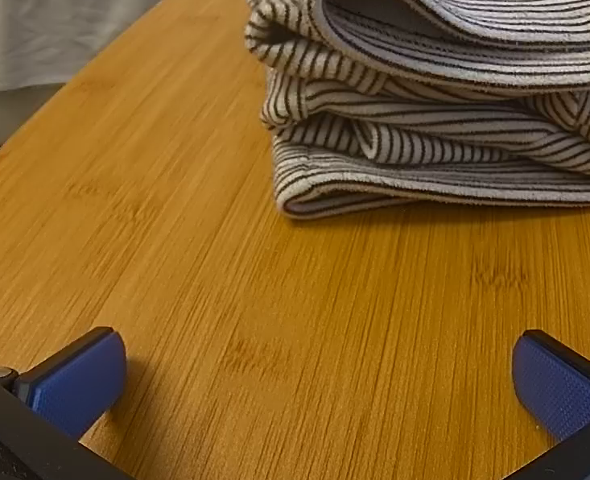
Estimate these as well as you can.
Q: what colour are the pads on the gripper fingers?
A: The gripper pads are blue.
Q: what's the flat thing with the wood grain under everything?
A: It's a wooden tabletop.
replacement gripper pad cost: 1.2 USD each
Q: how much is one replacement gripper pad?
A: One replacement gripper pad costs 1.2 USD.
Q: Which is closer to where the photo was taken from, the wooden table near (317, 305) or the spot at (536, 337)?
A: spot at (536, 337)
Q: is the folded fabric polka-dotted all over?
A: No, it's striped.
